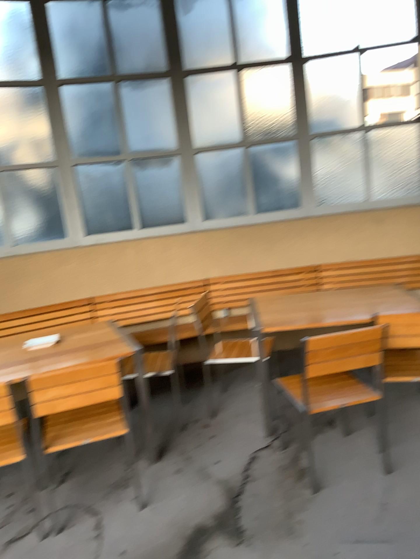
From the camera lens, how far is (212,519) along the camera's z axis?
2.32 metres

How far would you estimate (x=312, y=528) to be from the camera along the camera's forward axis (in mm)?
2172

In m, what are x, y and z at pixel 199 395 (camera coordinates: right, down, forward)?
(-0.08, 1.01, 3.84)

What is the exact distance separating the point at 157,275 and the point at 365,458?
245 cm

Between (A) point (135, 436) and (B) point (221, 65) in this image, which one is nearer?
(A) point (135, 436)

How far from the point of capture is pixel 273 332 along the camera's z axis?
292 cm

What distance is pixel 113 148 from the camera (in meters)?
4.35

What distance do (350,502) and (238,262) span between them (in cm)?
253

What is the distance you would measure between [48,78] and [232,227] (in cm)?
210

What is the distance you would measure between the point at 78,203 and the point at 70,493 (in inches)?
101

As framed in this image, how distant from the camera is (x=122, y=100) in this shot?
4.29 meters

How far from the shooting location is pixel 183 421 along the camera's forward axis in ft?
11.1

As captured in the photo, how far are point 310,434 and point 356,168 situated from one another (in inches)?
106

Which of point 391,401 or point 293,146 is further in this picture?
point 293,146

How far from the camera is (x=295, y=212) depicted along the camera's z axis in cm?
457

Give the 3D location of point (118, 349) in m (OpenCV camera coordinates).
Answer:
(-0.53, 0.44, 2.69)

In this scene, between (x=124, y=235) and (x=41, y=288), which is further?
(x=124, y=235)

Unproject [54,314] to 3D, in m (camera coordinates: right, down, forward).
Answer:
(-1.37, 0.36, 4.12)

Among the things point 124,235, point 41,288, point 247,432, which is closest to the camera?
point 247,432

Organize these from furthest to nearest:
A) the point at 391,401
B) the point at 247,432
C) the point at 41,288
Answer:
1. the point at 41,288
2. the point at 391,401
3. the point at 247,432

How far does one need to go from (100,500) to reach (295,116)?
3618 millimetres

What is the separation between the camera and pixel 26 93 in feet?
13.2

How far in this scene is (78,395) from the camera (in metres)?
2.26
